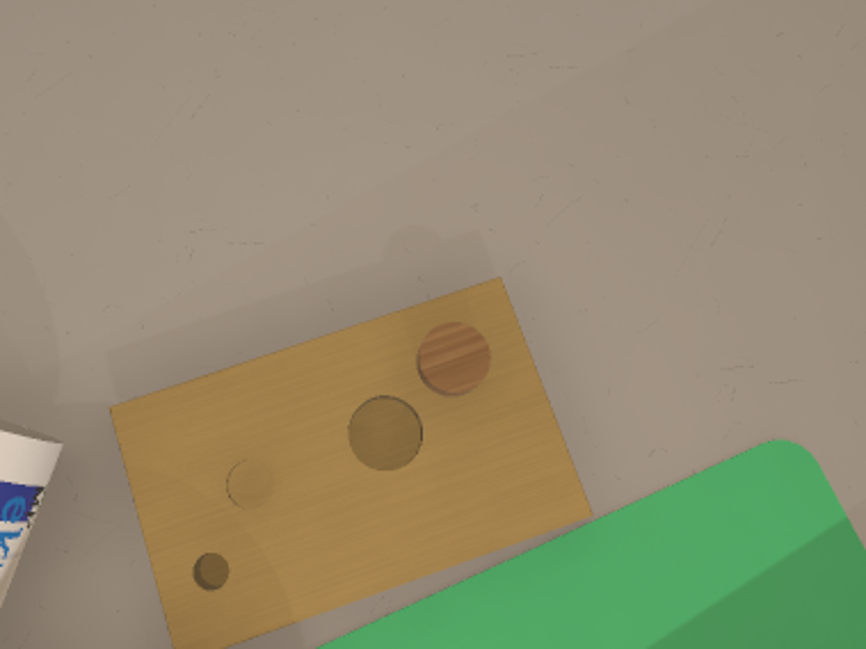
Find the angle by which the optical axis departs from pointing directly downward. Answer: 12°
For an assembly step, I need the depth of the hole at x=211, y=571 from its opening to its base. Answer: 1.3 centimetres
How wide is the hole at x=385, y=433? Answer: 2.7 centimetres
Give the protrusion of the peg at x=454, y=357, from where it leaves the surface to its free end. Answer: 1.3 centimetres
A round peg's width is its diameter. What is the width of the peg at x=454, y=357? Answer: 2.6 centimetres
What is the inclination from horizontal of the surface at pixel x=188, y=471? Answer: 0°
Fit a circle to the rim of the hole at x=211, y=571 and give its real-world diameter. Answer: 1.3 centimetres
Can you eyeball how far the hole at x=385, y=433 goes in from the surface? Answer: 1.1 centimetres
